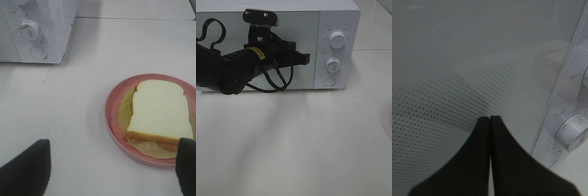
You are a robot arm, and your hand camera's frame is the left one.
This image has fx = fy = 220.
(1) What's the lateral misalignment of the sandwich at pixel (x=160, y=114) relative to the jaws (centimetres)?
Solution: 8.5 centimetres to the right or so.
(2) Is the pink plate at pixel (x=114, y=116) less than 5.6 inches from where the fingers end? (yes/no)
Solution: no
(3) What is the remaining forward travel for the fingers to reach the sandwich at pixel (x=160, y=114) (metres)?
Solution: About 0.237 metres, forward only.
